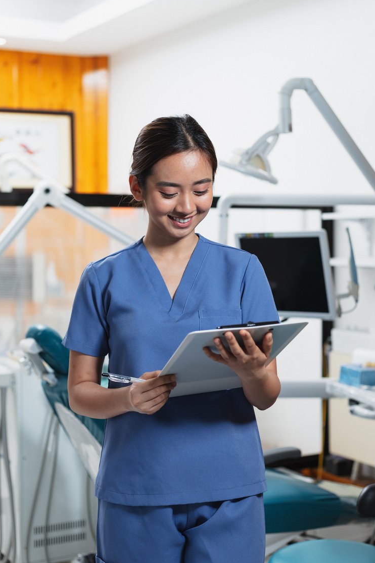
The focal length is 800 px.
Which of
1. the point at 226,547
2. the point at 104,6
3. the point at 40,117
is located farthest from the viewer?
the point at 40,117

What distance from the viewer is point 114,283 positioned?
1.21 m

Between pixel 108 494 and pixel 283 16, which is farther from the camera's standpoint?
pixel 283 16

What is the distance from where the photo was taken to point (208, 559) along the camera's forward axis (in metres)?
1.13

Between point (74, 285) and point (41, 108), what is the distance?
306cm

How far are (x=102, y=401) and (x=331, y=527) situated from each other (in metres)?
2.17

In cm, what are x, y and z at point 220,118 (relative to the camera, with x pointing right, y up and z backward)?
(19, 94, -461)

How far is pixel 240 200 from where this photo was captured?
2.77m

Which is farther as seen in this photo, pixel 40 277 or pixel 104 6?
pixel 104 6

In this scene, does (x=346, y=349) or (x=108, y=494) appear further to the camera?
(x=346, y=349)

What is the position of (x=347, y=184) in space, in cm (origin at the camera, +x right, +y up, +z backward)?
(74, 45, -367)

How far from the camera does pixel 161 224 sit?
1182 mm

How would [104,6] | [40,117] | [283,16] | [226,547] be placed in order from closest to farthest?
[226,547], [283,16], [104,6], [40,117]

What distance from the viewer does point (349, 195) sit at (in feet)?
8.80

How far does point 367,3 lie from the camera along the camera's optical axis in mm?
3523

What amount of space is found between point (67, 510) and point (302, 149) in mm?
2138

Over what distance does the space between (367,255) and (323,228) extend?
32 centimetres

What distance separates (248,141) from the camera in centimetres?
436

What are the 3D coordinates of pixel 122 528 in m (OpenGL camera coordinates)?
(-0.09, -0.36, -1.16)

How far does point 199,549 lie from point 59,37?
4865mm

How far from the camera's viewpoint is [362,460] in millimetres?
3378

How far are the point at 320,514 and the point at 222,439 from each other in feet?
4.10

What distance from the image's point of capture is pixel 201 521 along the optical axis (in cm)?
117
